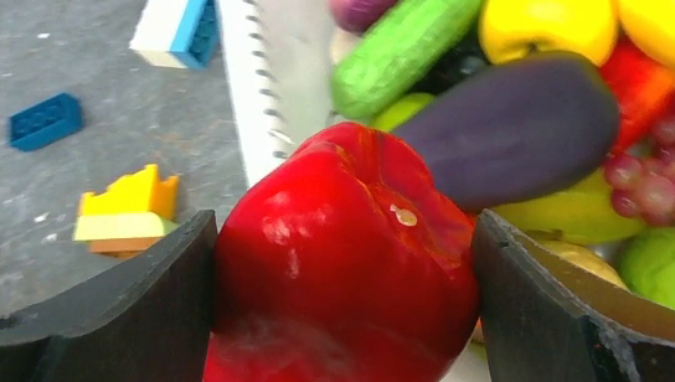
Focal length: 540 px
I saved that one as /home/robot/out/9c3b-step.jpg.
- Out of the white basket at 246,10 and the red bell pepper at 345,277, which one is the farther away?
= white basket
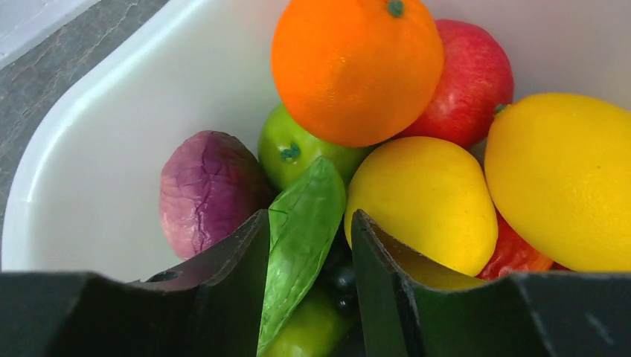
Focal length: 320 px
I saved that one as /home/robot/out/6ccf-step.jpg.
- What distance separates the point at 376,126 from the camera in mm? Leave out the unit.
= 138
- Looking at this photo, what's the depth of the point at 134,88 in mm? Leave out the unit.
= 146
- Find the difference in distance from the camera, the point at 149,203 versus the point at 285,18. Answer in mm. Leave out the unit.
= 51
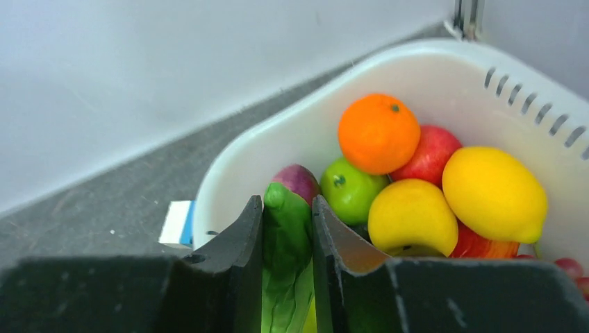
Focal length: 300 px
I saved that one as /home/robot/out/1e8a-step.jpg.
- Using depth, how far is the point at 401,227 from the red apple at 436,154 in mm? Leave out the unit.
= 80
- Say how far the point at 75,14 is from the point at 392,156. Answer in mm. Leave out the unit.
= 445
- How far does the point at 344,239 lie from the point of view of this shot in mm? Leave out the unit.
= 90
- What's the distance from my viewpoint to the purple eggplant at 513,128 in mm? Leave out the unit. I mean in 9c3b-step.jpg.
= 247
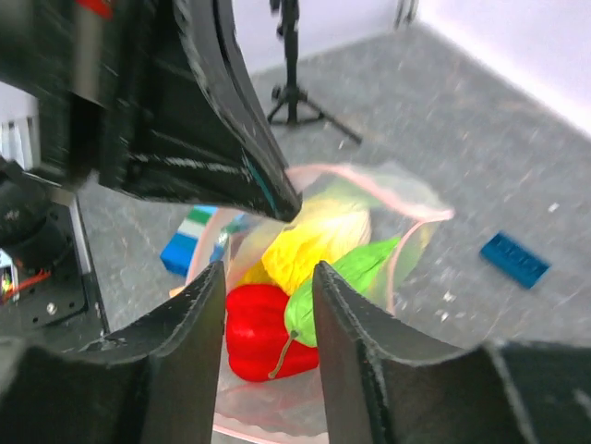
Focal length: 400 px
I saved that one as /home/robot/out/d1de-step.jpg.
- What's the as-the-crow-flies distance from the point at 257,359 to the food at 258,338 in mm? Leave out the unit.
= 17
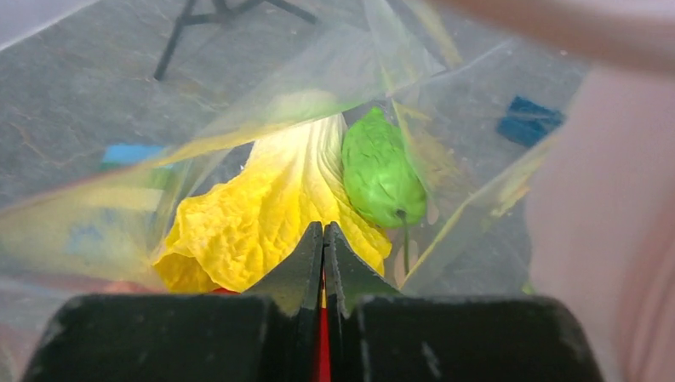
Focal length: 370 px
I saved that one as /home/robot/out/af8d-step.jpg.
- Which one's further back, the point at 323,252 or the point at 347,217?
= point at 347,217
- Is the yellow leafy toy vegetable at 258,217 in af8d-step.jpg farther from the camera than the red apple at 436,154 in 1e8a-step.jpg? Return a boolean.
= false
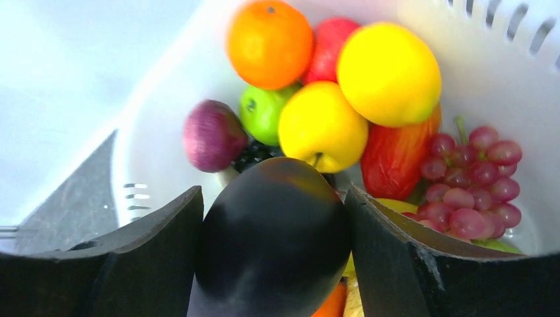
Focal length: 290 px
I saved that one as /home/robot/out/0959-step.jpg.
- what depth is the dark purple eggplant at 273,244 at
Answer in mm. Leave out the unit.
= 112
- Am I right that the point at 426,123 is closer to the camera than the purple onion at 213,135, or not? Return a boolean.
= true
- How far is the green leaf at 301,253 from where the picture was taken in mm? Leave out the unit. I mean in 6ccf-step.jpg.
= 150
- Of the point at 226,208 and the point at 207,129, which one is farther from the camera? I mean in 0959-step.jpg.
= point at 207,129
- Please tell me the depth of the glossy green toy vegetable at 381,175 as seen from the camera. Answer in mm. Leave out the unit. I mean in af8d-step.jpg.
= 194
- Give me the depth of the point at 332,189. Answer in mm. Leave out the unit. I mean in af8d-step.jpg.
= 213
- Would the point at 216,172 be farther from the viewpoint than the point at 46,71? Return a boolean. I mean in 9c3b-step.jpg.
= false
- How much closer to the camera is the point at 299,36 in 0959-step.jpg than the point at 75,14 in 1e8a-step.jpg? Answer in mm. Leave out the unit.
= 167
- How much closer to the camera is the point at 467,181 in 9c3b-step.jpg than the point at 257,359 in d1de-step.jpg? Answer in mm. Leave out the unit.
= 46
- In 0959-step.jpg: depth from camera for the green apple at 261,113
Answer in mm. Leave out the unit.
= 277
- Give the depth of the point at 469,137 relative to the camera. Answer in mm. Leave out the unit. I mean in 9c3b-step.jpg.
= 252
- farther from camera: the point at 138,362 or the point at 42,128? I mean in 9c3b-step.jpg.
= point at 42,128
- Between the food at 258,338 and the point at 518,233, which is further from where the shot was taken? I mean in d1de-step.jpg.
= point at 518,233
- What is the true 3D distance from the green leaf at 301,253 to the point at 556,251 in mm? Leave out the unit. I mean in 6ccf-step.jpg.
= 107
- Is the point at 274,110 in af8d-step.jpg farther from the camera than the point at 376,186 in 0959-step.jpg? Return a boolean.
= true
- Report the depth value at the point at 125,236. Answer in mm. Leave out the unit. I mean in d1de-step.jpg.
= 500
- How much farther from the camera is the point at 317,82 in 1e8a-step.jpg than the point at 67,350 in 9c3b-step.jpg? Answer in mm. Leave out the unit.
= 432
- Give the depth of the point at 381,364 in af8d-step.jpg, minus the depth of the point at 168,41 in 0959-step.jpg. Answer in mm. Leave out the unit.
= -465
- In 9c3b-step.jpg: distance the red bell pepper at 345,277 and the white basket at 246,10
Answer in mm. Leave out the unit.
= 203
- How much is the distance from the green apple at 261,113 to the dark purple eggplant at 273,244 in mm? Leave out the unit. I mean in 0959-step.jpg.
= 183
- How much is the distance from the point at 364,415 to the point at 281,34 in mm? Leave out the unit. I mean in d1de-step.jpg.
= 521
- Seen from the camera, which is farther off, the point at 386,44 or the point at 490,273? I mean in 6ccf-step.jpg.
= point at 490,273
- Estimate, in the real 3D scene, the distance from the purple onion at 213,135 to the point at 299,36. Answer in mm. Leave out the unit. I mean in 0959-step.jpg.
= 114
